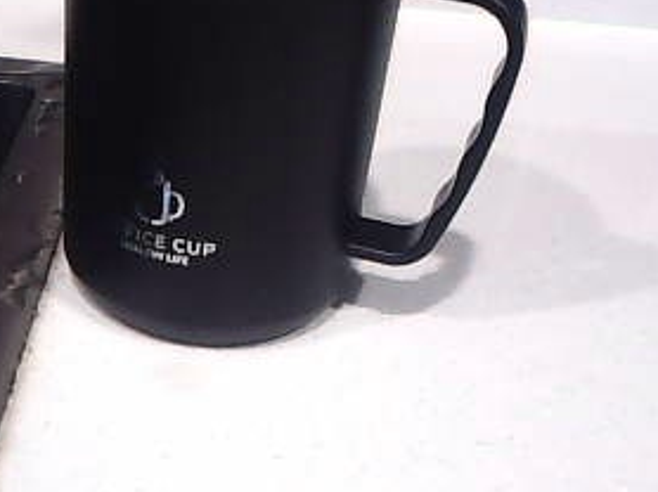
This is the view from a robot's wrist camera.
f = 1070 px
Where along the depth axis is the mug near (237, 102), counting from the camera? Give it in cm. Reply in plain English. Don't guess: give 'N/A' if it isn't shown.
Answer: The scene depth at the mug near (237, 102) is 24.7 cm.
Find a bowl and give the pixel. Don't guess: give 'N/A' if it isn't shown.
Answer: N/A
